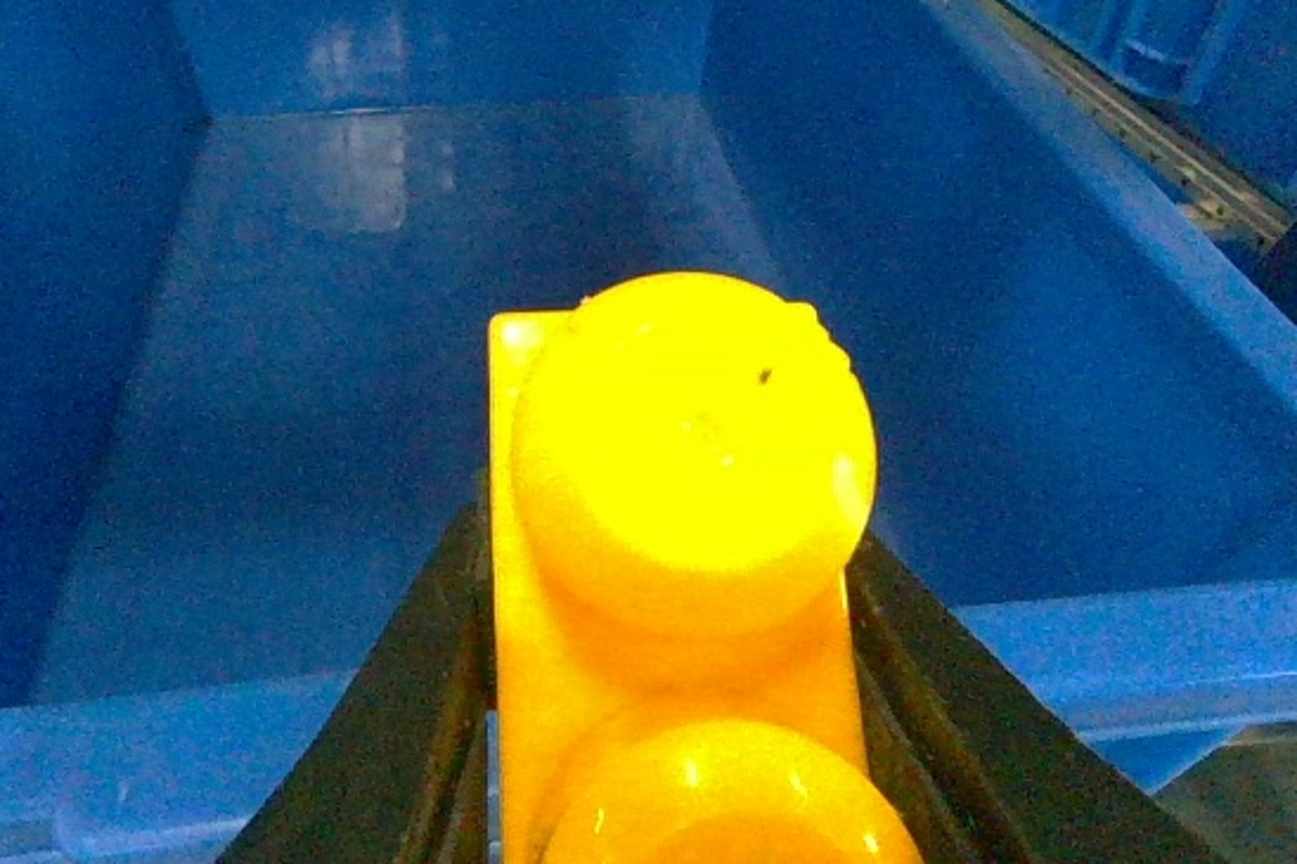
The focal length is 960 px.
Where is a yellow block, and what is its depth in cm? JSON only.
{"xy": [685, 446], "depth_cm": 6.7}
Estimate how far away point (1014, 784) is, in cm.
6.4
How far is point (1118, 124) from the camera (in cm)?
68.0
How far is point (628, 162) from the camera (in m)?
0.556
